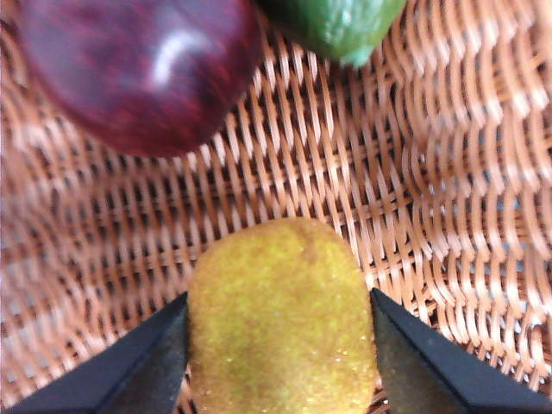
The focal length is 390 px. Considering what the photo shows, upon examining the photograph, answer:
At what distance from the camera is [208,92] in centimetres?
10.0

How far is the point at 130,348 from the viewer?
0.09m

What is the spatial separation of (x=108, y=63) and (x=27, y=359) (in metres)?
0.10

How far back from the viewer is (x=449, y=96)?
12.1 centimetres

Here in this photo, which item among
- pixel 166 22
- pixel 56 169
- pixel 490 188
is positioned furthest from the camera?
pixel 56 169

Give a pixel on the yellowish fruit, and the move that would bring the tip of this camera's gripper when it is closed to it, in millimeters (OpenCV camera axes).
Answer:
[280,320], offset (-1, -1, -25)

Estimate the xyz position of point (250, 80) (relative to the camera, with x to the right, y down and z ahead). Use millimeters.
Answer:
(-9, -36, 111)

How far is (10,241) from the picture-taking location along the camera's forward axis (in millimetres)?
128

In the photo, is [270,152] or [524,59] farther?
[270,152]

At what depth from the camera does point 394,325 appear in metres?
0.10

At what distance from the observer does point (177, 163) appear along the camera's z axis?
14.5 cm

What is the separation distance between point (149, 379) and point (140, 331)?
0.47 inches

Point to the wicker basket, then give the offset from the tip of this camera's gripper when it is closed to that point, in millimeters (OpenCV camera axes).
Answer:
(448, 191), offset (54, -35, 7)

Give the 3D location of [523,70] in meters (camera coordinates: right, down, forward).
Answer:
(0.061, -0.035, 0.099)

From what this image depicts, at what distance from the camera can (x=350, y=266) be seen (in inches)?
4.34

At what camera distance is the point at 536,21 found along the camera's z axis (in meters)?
0.10

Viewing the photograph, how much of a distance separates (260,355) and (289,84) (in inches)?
3.73

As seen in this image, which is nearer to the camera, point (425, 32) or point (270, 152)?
point (425, 32)

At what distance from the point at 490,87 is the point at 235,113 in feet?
0.27
